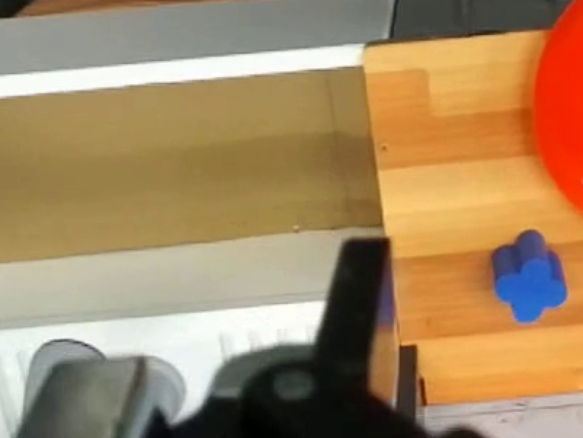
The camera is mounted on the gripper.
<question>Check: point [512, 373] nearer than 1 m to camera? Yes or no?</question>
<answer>Yes.</answer>
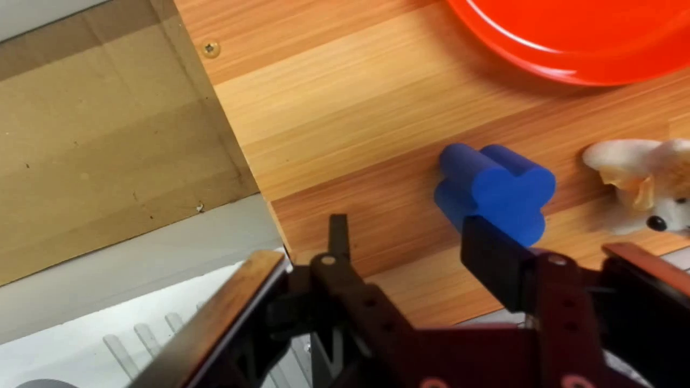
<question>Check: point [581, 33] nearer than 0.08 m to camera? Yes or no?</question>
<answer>No.</answer>
